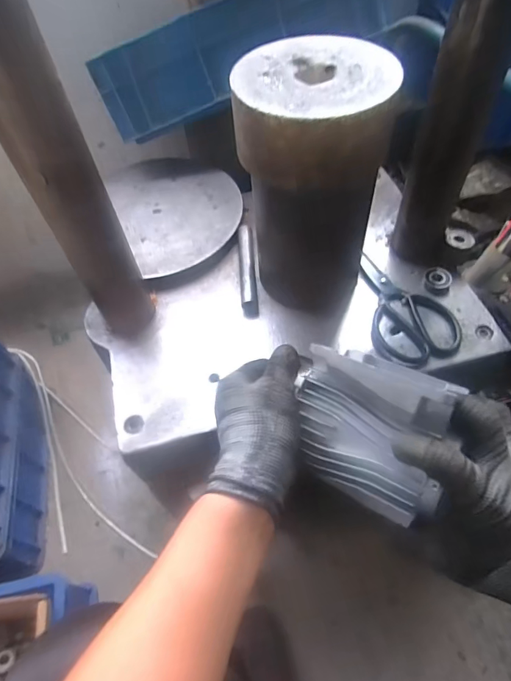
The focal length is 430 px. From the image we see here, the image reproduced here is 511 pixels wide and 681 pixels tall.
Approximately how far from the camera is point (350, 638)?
0.692 meters

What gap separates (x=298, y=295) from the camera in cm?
53.4

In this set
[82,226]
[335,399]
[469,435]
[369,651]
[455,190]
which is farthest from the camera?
[369,651]

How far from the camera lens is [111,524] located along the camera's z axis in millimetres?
799

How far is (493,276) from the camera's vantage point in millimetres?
578

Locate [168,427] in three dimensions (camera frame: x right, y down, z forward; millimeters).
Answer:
(-93, 93, 462)

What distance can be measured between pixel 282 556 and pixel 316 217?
579mm

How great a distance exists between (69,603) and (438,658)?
0.567 meters

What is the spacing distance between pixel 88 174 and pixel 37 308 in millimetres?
807

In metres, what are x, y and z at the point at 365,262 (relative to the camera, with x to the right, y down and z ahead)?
(0.145, -0.102, 0.567)

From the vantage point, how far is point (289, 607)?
0.707 meters

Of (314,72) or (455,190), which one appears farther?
(455,190)

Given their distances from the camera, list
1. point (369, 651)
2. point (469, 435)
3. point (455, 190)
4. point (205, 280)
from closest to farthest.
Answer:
point (469, 435) < point (455, 190) < point (205, 280) < point (369, 651)

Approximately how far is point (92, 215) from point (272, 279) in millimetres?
216

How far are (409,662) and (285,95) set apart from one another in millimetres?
798

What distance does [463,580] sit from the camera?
313 mm

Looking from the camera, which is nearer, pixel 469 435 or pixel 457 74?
pixel 469 435

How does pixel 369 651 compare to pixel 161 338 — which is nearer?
pixel 161 338

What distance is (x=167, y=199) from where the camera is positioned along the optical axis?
0.643 metres

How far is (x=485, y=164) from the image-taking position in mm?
704

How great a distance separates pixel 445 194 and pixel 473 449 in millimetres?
321

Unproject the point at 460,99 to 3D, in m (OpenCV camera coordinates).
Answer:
(0.197, -0.232, 0.415)

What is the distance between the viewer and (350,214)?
466 millimetres
